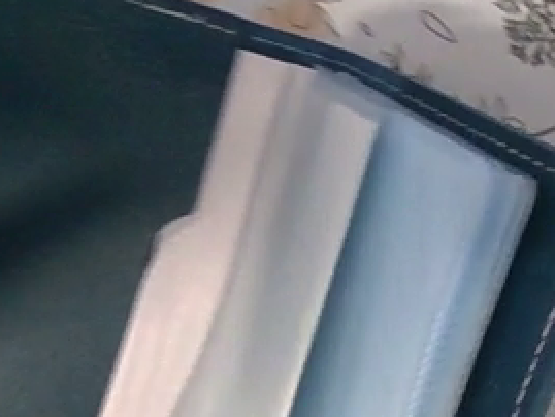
> What's the camera depth reading for pixel (153, 395)?
19.4 cm.
> Tell me the distance between the camera and pixel (139, 40).
17.7 cm.
> Work out how far pixel (413, 351) is from the camera's viewpoint.
13.8 cm.
> camera to pixel (475, 246) distance pls
12.9 cm.
> Give me the depth of pixel (448, 254).
13.4 cm.
